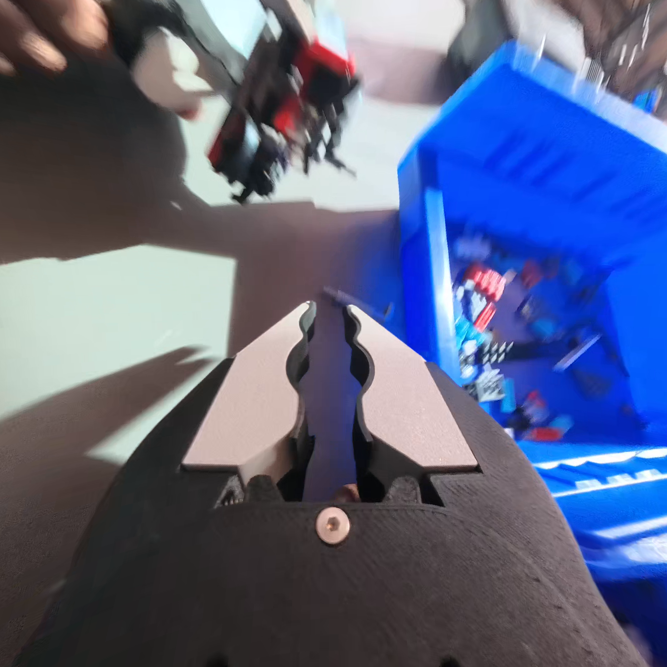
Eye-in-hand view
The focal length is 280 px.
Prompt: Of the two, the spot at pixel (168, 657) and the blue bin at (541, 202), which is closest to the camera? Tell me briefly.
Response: It looks like the spot at pixel (168, 657) is nearer.

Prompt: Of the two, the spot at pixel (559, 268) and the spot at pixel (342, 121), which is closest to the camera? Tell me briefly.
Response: It looks like the spot at pixel (342, 121) is nearer.

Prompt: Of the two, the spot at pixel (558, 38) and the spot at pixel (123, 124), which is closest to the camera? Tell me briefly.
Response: It looks like the spot at pixel (123, 124) is nearer.

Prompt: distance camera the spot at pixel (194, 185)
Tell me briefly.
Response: Estimated at 173 millimeters.

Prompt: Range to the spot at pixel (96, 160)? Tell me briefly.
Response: Close to 157 millimeters.

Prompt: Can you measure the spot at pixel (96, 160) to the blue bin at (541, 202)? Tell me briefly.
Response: Somewhere around 309 millimeters.

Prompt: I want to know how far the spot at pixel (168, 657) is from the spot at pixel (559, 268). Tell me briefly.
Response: Best guess: 355 millimeters.

